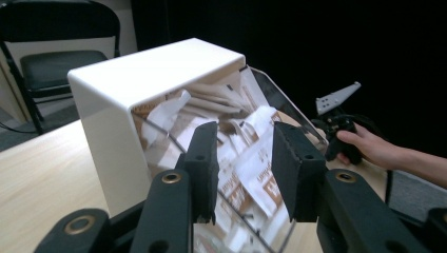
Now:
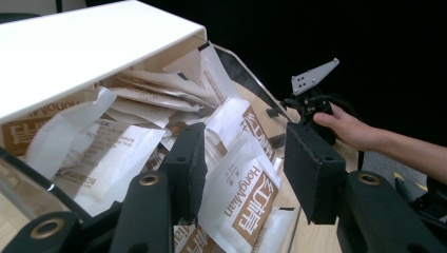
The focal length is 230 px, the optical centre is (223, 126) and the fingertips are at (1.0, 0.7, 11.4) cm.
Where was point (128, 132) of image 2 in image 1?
[194, 120]
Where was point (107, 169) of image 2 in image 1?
[180, 144]
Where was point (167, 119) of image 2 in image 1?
[217, 118]
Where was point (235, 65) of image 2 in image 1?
[266, 83]
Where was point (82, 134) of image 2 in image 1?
[169, 119]
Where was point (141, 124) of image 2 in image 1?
[202, 117]
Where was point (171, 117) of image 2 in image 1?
[219, 117]
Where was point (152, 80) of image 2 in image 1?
[207, 91]
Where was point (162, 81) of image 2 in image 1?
[214, 92]
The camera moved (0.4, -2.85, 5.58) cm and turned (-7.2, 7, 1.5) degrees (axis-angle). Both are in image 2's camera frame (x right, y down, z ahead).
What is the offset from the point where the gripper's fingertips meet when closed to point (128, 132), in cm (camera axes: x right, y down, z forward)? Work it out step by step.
Match in image 1: (194, 120)
Lens distortion: small
Corrected for the turn = (194, 120) rotated by (7.2, -7, -1.5) degrees = (164, 91)
Disparity in y = 91 - 132 = -41 px
Pixels from centre = 91 - 126 = -35 px
Depth = (focal length * move down - pixels from centre * move ahead) / disparity = (230 * (-2.85) - (-35) * 5.58) / (-41) = (-655.5 - (-195.3)) / (-41) = -460.2 / (-41) = 11.2 cm
Right of the camera = (x - centre x) * depth / focal length = (128 - 223) * 11.2 / 230 = -4.6 cm
Down from the camera = (y - centre y) * depth / focal length = (132 - 126) * 11.2 / 230 = 0.3 cm
Offset = (right, down, depth) - fingertips = (-4.6, 0.3, 11.2) - (1.0, 0.7, 11.4) = (-5.6, -0.4, -0.2) cm
Would the fingertips close on that exact spot? no
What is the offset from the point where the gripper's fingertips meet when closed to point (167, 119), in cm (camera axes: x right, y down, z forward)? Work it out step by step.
Match in image 1: (217, 118)
Lens distortion: small
Corrected for the turn = (217, 118) rotated by (7.2, -7, -1.5) degrees = (188, 89)
Disparity in y = 89 - 119 = -30 px
Pixels from centre = 89 - 126 = -37 px
Depth = (focal length * move down - pixels from centre * move ahead) / disparity = (230 * (-2.85) - (-37) * 5.58) / (-30) = (-655.5 - (-206.46)) / (-30) = -449.04 / (-30) = 15.0 cm
Right of the camera = (x - centre x) * depth / focal length = (167 - 223) * 15.0 / 230 = -3.7 cm
Down from the camera = (y - centre y) * depth / focal length = (119 - 126) * 15.0 / 230 = -0.5 cm
Offset = (right, down, depth) - fingertips = (-3.7, -0.5, 15.0) - (1.0, 0.7, 11.4) = (-4.7, -1.2, 3.6) cm
Would the fingertips close on that exact spot? no
